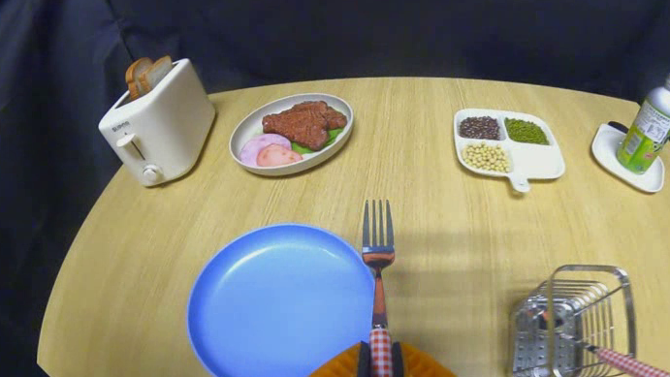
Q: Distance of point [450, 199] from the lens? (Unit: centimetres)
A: Approx. 35.9 cm.
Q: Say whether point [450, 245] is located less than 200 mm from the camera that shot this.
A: No.
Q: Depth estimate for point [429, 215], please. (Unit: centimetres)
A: Approx. 34.8 cm.
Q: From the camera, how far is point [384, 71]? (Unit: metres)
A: Approx. 0.695 m.
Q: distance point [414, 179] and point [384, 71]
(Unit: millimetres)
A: Approx. 429 mm.
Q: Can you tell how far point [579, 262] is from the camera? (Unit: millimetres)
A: Approx. 259 mm.
